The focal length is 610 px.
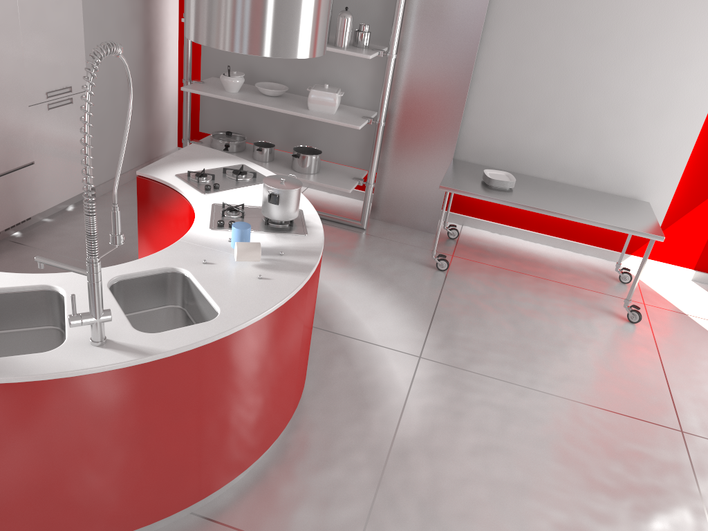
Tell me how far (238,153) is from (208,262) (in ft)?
9.21

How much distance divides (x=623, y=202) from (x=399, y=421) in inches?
104

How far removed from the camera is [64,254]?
13.6ft

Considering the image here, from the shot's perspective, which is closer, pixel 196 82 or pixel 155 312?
pixel 155 312

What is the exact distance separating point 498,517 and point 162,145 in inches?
178

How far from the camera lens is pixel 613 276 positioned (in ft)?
16.6

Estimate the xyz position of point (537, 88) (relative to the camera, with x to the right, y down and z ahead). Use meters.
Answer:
(1.39, -1.34, 4.65)

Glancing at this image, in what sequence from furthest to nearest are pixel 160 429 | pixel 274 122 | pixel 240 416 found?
pixel 274 122 > pixel 240 416 > pixel 160 429

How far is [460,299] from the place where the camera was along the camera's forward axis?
172 inches

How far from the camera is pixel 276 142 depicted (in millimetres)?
5416

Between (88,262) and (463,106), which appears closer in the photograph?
(88,262)

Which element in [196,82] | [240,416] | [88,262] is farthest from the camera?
[196,82]

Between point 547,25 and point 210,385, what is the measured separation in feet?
12.0

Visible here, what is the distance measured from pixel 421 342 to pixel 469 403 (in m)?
0.57

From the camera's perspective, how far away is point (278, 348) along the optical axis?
248cm

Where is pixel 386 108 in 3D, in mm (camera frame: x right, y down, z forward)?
(269, -1284, 5027)

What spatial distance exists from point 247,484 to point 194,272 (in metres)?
0.96

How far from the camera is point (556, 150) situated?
15.7ft

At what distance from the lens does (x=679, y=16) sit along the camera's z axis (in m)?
4.21

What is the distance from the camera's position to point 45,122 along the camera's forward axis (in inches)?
166

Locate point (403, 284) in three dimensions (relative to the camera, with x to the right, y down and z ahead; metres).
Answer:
(0.36, 0.14, 4.44)

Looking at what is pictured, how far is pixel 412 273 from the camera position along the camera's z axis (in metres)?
4.60

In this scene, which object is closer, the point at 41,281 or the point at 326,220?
the point at 41,281
